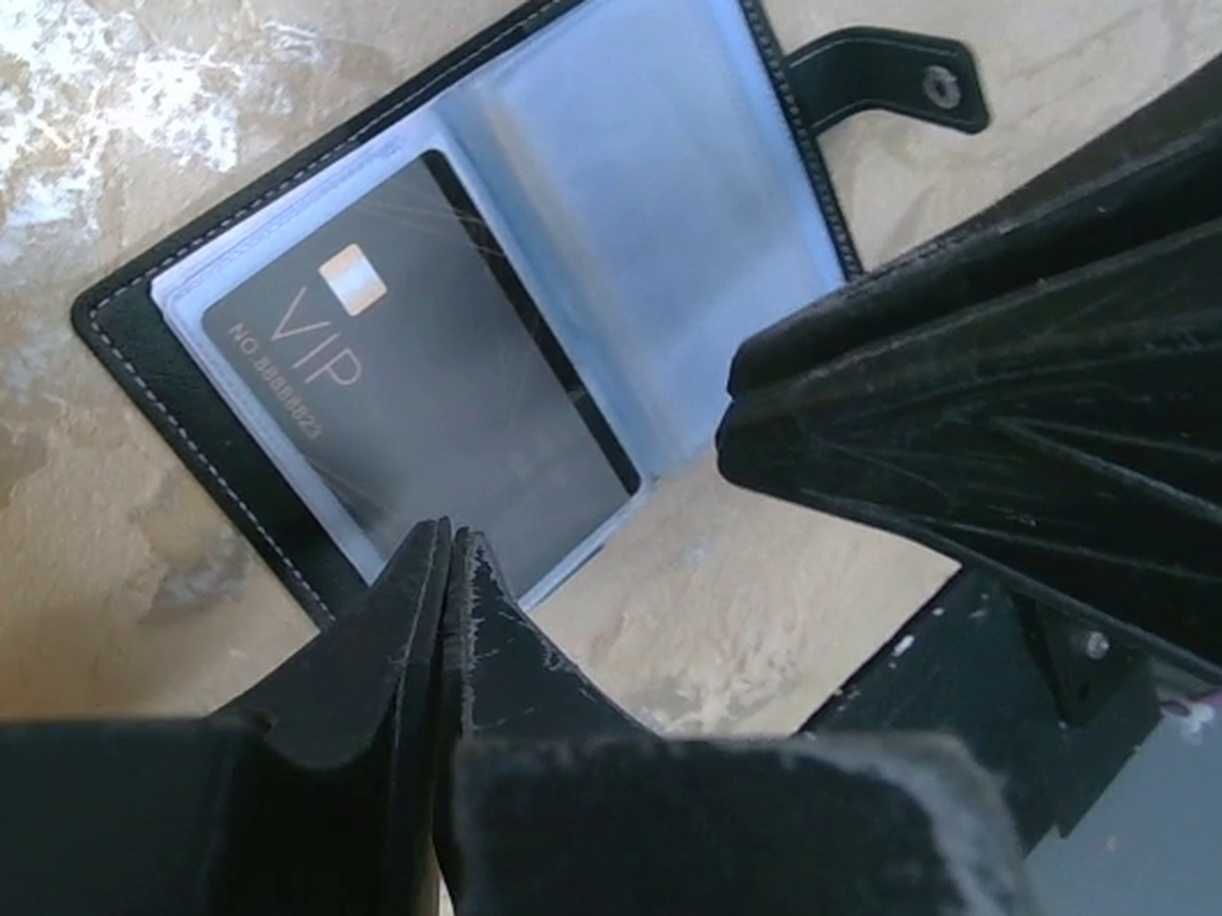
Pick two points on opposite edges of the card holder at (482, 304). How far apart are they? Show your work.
Actual span ≈ 17.3 cm
Edge pixels: (221, 505), (924, 37)
Span in the image = √((924 − 221)² + (505 − 37)²) = 845 px
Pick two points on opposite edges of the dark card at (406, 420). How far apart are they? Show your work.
Actual span ≈ 5.2 cm
Edge pixels: (324, 478), (542, 325)
Span in the image = √((542 − 324)² + (478 − 325)²) = 266 px
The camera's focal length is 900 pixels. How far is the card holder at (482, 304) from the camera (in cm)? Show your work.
Distance from the camera = focal length × actual span ÷ span in the image = 900 × 17.3 ÷ 845 = 18.4 cm
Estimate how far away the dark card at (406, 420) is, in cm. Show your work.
Distance from the camera = focal length × actual span ÷ span in the image = 900 × 5.2 ÷ 266 = 17.6 cm
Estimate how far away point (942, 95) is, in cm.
19.0
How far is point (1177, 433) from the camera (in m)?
0.095
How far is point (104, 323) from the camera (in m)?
0.149
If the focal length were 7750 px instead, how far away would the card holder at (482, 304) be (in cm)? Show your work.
Distance from the camera = focal length × actual span ÷ span in the image = 7750 × 17.3 ÷ 845 = 158.7 cm
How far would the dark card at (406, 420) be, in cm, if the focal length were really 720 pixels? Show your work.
Distance from the camera = focal length × actual span ÷ span in the image = 720 × 5.2 ÷ 266 = 14.1 cm
